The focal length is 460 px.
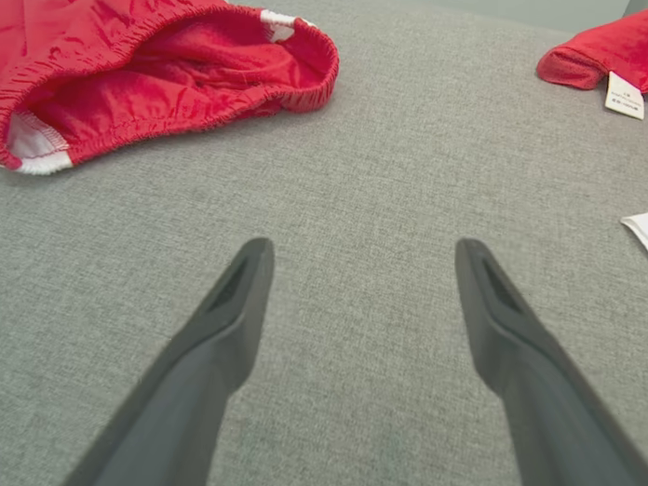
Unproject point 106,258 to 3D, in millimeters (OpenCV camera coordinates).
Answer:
(-91, 6, 196)

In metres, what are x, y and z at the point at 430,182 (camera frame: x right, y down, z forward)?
(0.055, -0.032, 0.226)

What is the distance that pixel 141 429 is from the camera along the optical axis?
0.066m

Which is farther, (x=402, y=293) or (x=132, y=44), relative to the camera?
(x=132, y=44)

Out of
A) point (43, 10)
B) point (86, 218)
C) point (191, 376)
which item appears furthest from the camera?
point (43, 10)

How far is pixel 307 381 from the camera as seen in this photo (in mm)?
166

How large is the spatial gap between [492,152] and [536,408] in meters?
0.201

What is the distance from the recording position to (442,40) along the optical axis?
1.105 feet

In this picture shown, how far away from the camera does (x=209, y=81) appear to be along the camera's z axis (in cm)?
27.1

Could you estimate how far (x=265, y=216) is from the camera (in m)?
0.210

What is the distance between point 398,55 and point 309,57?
0.257 ft

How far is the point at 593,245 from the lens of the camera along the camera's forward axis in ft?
0.665

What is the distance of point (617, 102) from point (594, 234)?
12.4cm

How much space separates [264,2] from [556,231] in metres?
0.312

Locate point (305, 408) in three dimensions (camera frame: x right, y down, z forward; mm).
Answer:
(-6, 58, 161)

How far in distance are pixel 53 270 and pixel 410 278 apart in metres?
0.148

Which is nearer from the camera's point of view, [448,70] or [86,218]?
[86,218]

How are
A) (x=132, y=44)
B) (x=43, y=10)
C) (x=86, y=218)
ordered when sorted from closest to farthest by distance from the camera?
(x=86, y=218)
(x=132, y=44)
(x=43, y=10)

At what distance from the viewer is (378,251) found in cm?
19.9

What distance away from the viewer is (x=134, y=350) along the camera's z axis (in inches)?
6.79

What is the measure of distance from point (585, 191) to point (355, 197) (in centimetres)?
12.0

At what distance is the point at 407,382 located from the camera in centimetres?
16.6

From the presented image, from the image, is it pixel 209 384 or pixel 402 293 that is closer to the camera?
pixel 209 384
